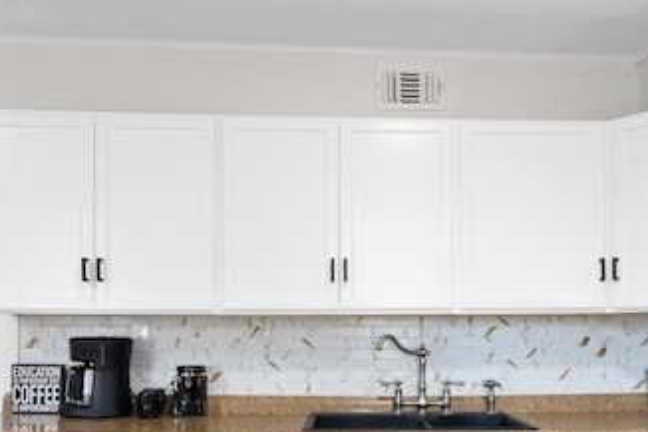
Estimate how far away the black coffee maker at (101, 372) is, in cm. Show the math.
Edge pixels: (97, 336), (97, 418)
Physical span ≈ 32.1 cm
Span in pixels = 418 - 336 = 82 px
Focal length ≈ 810 px
Distance from the camera = focal length · physical span / span in pixels = 810 · 32.1 / 82 = 317.1 cm
